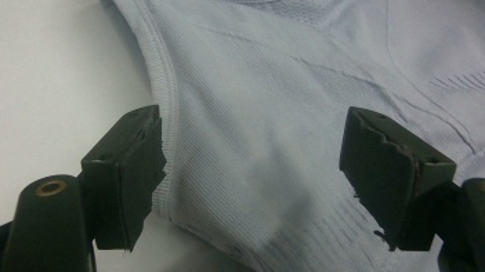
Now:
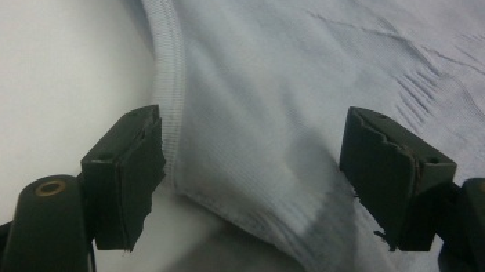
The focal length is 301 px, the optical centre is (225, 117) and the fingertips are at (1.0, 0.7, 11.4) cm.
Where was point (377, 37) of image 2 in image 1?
[355, 82]
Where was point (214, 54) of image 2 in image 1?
[206, 93]
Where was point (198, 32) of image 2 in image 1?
[190, 77]
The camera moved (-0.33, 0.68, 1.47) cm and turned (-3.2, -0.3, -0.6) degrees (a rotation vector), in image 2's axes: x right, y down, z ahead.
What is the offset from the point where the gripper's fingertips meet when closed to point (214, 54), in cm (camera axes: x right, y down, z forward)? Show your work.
In image 1: (206, 93)
Lens distortion: small
Without the rotation = (206, 93) rotated by (3.2, 0.3, 0.6) degrees = (208, 76)
Shift in y = 76 - 54 = 22 px
Pixels from centre = 76 - 117 = -41 px
Depth = (focal length · move down - pixels from centre · move ahead) / shift = (301 · 0.68 - (-41) · 1.47) / 22 = (204.68 - (-60.27)) / 22 = 264.95 / 22 = 12.0 cm
Right of the camera = (x - centre x) · depth / focal length = (214 - 225) · 12.0 / 301 = -0.4 cm
Down from the camera = (y - centre y) · depth / focal length = (54 - 117) · 12.0 / 301 = -2.5 cm
Offset = (right, down, depth) - fingertips = (-0.4, -2.5, 12.0) - (1.0, 0.7, 11.4) = (-1.4, -3.2, 0.6) cm
Between the fingers? no
